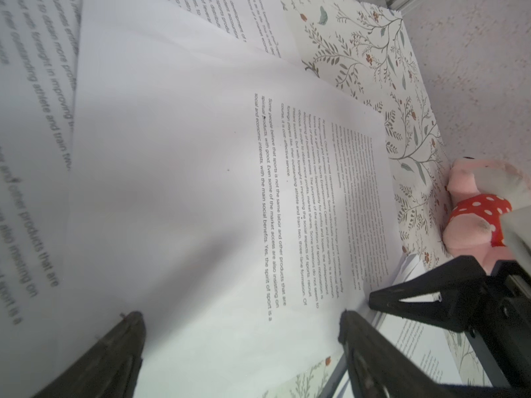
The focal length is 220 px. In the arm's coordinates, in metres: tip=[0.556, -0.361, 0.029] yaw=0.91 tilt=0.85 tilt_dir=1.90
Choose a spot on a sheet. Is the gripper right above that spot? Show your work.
Sheet: pixel (232, 227)
Where the gripper would land: (217, 311)
Error right in the image ≈ 0.009 m
Error up in the image ≈ 0.041 m
Image right, in the arm's axes = (cos(yaw), sin(yaw)) = (cos(0.91), sin(0.91)) = (0.614, 0.790)
Image up, in the arm's axes = (-sin(yaw), cos(yaw)) = (-0.790, 0.614)
Move = error right × image right + error up × image up = 0.009 × (0.614, 0.790) + 0.041 × (-0.790, 0.614) = (-0.027, 0.032) m
New position = tip + move = (0.556, -0.361) + (-0.027, 0.032) = (0.529, -0.329) m
Length of the move = √((-0.027)² + 0.032²) = 0.042 m
Lined up (within 0.02 m)? 0.042 ≥ 0.02, so no
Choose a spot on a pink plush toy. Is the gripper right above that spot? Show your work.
Pink plush toy: pixel (491, 188)
Where the gripper would land: (217, 311)
Error right in the image ≈ 0.408 m
Error up in the image ≈ 0.108 m
Image right, in the arm's axes = (cos(yaw), sin(yaw)) = (cos(0.91), sin(0.91)) = (0.614, 0.790)
Image up, in the arm's axes = (-sin(yaw), cos(yaw)) = (-0.790, 0.614)
Move = error right × image right + error up × image up = 0.408 × (0.614, 0.790) + 0.108 × (-0.790, 0.614) = (0.165, 0.389) m
New position = tip + move = (0.556, -0.361) + (0.165, 0.389) = (0.721, 0.028) m
Length of the move = √(0.165² + 0.389²) = 0.423 m
Lined up (within 0.02 m)? 0.423 ≥ 0.02, so no
